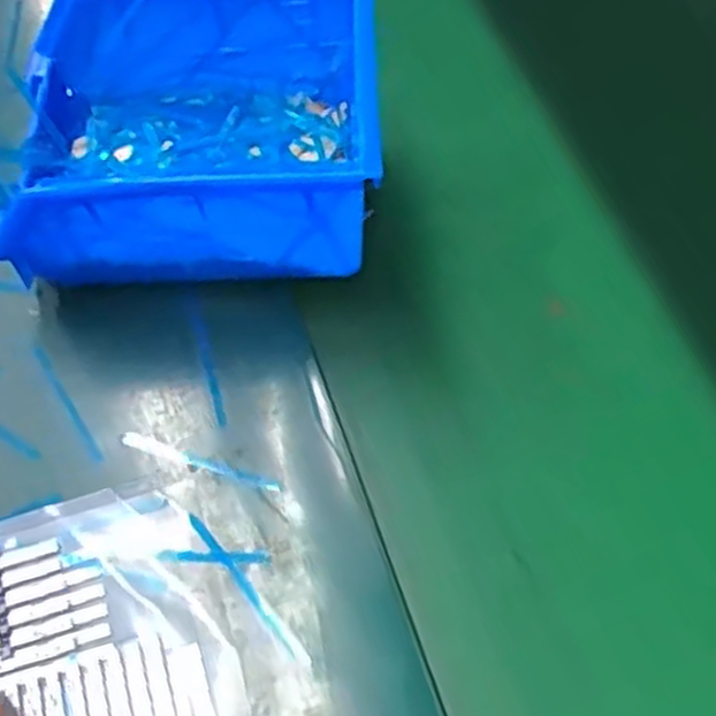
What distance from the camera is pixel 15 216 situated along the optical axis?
0.997ft

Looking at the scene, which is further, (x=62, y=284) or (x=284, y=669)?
(x=62, y=284)

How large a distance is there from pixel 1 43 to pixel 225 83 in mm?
120

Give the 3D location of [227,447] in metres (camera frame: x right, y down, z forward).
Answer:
(-0.047, 0.031, 0.320)

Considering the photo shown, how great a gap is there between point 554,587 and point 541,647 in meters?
0.038

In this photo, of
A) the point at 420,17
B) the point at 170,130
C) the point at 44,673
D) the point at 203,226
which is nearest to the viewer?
the point at 44,673

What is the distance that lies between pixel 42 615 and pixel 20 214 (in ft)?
0.440

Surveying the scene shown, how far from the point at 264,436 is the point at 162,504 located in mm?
42

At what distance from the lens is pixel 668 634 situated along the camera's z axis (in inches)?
21.31

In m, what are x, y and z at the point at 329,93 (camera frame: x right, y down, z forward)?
(-0.012, -0.111, 0.377)

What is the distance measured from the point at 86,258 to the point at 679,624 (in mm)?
401

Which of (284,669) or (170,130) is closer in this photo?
(284,669)

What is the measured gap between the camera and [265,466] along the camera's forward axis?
316 mm

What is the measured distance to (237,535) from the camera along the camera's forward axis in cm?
30.7

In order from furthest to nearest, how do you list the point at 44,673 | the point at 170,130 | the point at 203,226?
the point at 170,130 > the point at 203,226 > the point at 44,673

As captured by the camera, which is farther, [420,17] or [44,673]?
[420,17]

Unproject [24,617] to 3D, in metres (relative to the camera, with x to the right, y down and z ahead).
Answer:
(-0.109, 0.084, 0.292)

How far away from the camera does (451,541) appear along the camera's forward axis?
1.709ft

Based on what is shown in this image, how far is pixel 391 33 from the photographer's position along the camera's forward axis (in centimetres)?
39.4

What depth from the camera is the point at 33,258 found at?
328 millimetres

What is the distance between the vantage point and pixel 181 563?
0.302 metres

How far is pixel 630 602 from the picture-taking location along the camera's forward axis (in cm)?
53.0

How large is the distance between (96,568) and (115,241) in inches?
4.50
